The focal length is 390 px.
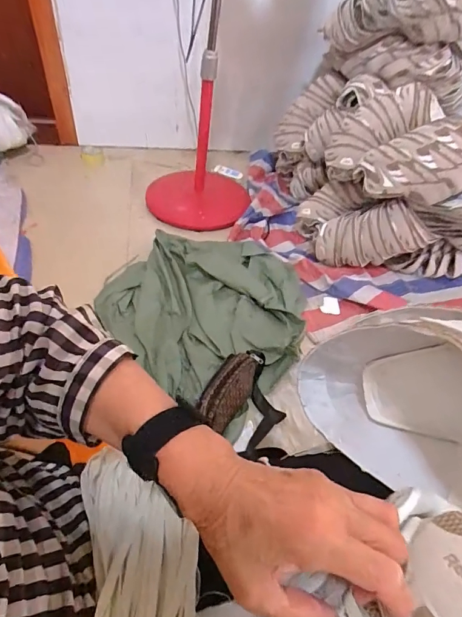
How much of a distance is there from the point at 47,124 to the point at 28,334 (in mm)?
2490

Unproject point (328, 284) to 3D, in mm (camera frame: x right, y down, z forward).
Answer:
(312, -65, 1295)

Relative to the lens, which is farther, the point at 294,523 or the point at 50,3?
the point at 50,3

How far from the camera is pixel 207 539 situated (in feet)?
0.72

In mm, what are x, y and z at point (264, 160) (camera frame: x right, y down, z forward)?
(145, -669, 1907)

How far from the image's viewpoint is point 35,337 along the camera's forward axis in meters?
0.28

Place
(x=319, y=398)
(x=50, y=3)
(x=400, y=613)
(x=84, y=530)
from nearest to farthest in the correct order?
1. (x=400, y=613)
2. (x=84, y=530)
3. (x=319, y=398)
4. (x=50, y=3)

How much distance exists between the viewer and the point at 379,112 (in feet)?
4.38

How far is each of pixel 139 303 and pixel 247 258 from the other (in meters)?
0.38

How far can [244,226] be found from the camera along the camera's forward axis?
1.50 meters

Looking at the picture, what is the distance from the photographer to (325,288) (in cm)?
129.8

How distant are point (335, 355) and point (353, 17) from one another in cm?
148.0

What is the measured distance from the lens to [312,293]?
1.28 meters

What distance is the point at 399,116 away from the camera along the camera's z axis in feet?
4.34

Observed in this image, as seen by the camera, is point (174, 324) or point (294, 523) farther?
point (174, 324)

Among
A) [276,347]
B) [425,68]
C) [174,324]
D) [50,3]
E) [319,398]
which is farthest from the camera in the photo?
[50,3]

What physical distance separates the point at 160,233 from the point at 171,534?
117.4 cm

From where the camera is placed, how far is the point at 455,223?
1.23m

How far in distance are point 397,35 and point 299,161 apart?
0.48 metres

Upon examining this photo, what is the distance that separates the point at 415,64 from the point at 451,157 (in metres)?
0.50

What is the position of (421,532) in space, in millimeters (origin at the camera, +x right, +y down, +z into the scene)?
(119, 144, 237)

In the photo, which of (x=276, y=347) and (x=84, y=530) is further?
(x=276, y=347)

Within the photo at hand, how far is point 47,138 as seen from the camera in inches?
95.03
